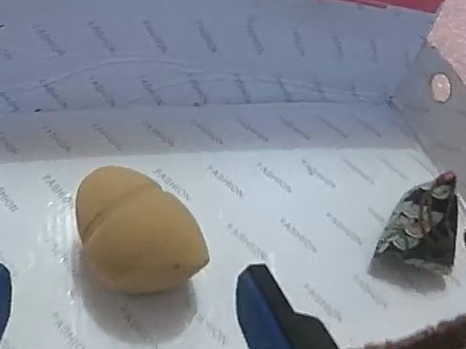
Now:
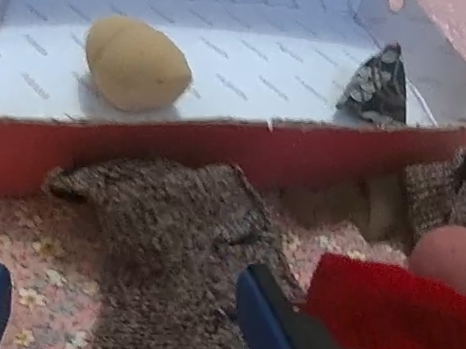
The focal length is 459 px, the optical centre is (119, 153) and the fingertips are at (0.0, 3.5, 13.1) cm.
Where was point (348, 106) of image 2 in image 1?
[388, 254]
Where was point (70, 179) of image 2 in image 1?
out of view
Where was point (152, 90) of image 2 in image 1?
[158, 275]
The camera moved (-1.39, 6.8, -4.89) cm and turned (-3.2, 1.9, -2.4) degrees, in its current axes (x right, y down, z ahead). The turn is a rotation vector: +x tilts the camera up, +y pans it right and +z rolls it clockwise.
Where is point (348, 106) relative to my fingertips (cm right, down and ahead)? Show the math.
Same point in image 1: (388, 254)
Lens distortion: too large to triangulate
Estimated depth ≈ 23.5 cm
Right of the camera ≈ 12.9 cm
Down from the camera ≈ -2.7 cm
From the fingertips = (right, down, depth) - fingertips = (12.9, -2.7, 23.5) - (0.0, 3.5, 13.1) = (12.9, -6.2, 10.4) cm
If I closed now, would that point be between the fingertips? no
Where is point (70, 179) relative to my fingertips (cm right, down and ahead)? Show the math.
Same point in image 1: out of view, so can't triangulate
Estimated depth ≈ 16.6 cm
Right of the camera = (x - centre x) * depth / focal length = (70 - 119) * 16.6 / 459 = -1.8 cm
Down from the camera = (y - centre y) * depth / focal length = (179 - 153) * 16.6 / 459 = 0.9 cm
From the fingertips = (right, down, depth) - fingertips = (-1.8, 0.9, 16.6) - (0.0, 3.5, 13.1) = (-1.8, -2.6, 3.5) cm
If I closed now, would that point be between the fingertips? no
